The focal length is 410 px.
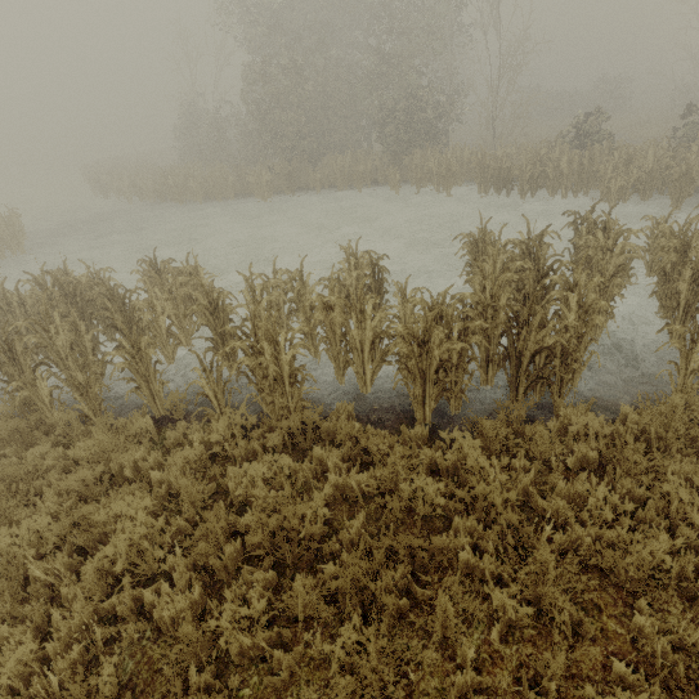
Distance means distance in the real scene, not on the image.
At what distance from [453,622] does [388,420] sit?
301 cm

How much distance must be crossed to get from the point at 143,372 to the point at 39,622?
3407mm

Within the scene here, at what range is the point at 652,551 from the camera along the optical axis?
3791mm

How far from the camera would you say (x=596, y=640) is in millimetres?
3656

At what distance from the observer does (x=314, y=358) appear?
8.14 meters

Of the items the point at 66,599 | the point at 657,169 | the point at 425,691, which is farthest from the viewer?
the point at 657,169

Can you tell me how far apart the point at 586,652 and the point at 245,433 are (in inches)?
177

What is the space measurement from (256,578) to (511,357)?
4310 millimetres

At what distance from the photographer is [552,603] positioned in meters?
3.62

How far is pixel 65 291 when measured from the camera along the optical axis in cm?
863

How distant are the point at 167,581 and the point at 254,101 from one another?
24.5 m

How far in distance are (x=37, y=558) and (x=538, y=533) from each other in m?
5.66

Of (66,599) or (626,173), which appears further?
(626,173)

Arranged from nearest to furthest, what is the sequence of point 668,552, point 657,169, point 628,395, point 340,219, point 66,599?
point 668,552, point 66,599, point 628,395, point 657,169, point 340,219

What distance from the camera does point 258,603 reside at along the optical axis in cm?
412

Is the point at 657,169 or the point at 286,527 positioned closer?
the point at 286,527

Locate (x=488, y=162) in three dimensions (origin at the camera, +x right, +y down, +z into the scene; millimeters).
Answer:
(5881, -7918, 16966)

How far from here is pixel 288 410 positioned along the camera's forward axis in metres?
6.36

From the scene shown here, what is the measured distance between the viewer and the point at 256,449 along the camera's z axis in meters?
5.82

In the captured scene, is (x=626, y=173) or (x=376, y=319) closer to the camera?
(x=376, y=319)

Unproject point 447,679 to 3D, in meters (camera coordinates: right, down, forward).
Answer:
(0.80, 2.67, 3.47)
